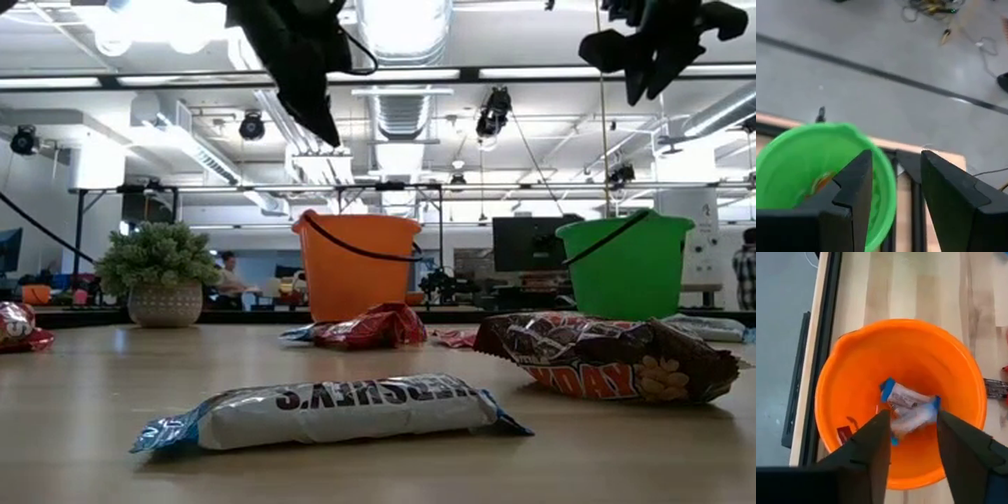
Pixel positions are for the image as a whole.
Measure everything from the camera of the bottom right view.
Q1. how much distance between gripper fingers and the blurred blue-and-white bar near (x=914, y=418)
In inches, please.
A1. 7.6 inches in a straight line.

